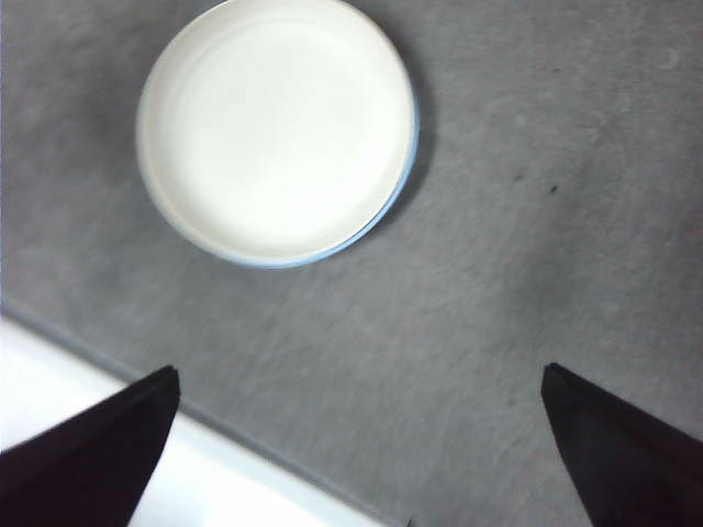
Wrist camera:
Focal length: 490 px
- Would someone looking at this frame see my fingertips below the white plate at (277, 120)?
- yes
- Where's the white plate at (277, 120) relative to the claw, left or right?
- left
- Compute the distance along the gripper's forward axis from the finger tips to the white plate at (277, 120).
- 11.5 in
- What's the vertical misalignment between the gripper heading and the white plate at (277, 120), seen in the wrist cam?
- up: 1.4 in
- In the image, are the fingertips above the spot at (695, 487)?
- yes
